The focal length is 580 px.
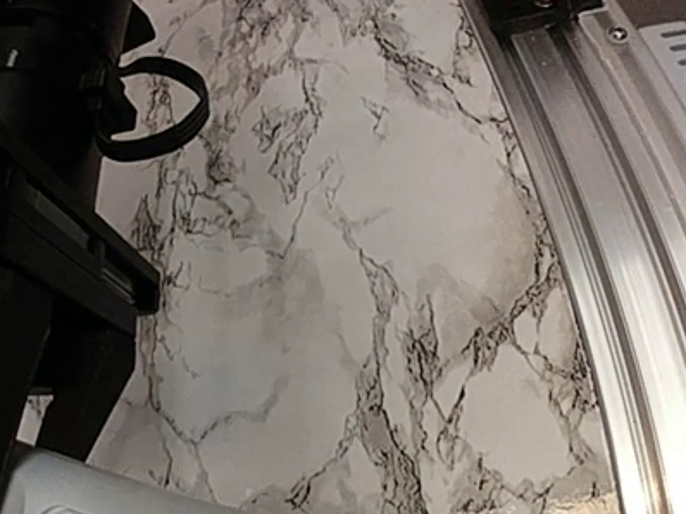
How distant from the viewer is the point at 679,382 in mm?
202

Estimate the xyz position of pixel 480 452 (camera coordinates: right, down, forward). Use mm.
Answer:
(55, 76, 216)

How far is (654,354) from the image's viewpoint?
211 millimetres

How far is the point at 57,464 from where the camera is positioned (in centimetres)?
11.2

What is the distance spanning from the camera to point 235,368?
26.7 cm

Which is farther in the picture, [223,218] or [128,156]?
[223,218]

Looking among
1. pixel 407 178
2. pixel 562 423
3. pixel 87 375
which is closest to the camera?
pixel 87 375

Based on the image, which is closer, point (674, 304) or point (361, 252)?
point (674, 304)

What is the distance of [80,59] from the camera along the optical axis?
0.145m

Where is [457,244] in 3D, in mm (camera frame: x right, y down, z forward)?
(52, -6, 260)

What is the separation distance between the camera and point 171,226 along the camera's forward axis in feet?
1.053

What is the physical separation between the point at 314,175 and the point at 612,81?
165mm

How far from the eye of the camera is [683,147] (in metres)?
0.244

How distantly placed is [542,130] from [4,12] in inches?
9.28

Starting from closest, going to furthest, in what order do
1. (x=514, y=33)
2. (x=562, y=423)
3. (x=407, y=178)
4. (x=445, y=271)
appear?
(x=562, y=423) → (x=445, y=271) → (x=407, y=178) → (x=514, y=33)

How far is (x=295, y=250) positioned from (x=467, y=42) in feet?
0.510

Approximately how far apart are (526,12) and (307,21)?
5.64 inches

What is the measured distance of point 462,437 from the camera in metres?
0.221

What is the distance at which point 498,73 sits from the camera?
29.7 centimetres

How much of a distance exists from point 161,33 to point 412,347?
1.067ft

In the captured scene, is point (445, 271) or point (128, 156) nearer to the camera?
point (128, 156)

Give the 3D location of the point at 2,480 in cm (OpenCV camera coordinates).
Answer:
(-7.2, 4.6, 10.2)

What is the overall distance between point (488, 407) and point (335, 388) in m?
0.067
